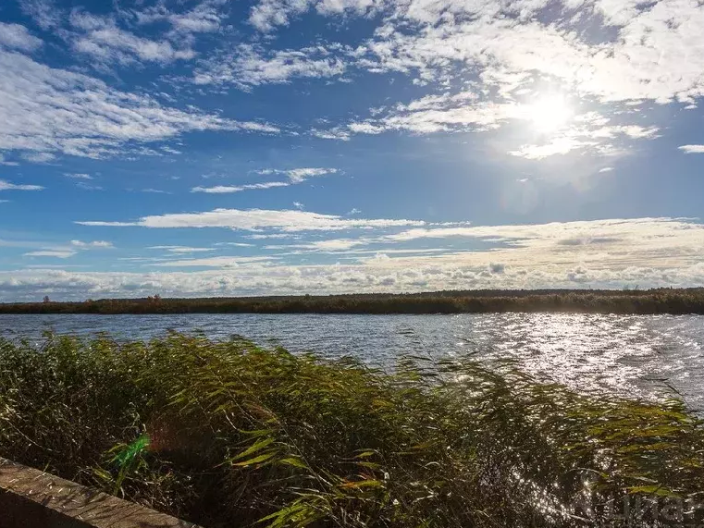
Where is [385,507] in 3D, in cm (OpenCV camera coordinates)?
(17, 125, 295)

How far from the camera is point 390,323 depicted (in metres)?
33.1

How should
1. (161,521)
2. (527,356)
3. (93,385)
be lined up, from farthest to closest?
1. (527,356)
2. (93,385)
3. (161,521)

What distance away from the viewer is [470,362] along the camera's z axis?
5.41m

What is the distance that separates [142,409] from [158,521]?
8.60 ft

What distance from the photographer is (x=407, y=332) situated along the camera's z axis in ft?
21.0

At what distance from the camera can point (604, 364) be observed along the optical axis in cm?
1781

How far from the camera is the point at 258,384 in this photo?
17.0 ft

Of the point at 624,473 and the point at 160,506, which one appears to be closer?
the point at 624,473

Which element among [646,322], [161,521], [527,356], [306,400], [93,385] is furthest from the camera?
[646,322]

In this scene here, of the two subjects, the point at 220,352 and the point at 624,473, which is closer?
the point at 624,473

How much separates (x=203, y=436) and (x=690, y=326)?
123ft

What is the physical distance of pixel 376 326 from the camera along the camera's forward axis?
96.4 feet

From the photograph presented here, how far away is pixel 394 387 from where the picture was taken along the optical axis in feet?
18.4

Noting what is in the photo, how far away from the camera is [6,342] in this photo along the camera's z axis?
7154 millimetres

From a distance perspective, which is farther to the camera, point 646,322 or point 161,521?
point 646,322

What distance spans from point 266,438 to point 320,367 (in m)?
2.13

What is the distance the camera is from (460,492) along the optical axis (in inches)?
123

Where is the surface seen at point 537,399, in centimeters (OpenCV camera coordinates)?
(136, 100, 425)

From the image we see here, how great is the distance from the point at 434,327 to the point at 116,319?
20.2 m

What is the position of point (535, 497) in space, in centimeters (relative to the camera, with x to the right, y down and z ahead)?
(107, 136, 337)

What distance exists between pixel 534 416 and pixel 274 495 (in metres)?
1.89

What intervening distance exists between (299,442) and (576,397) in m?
2.32
